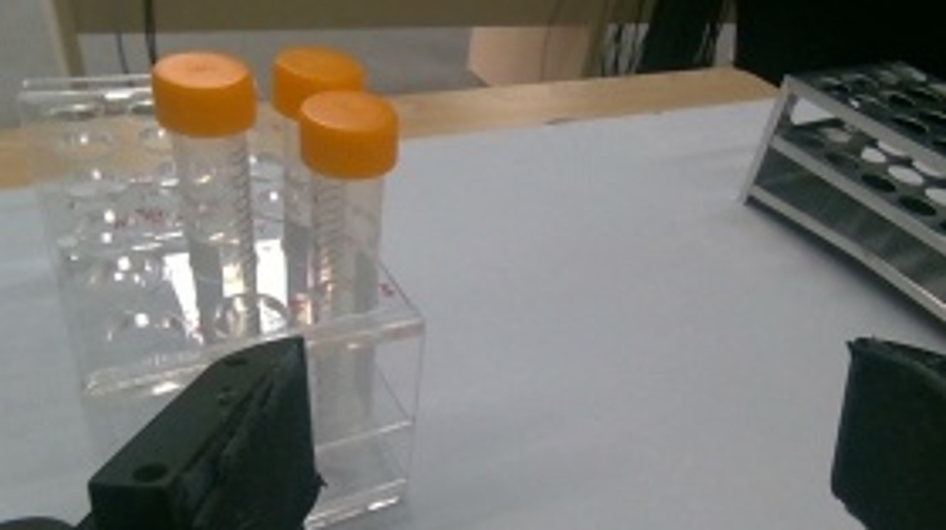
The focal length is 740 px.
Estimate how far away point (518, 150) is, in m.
0.424
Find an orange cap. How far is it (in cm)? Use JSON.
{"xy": [204, 89], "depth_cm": 15.2}
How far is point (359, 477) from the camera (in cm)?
21.6
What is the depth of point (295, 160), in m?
0.176
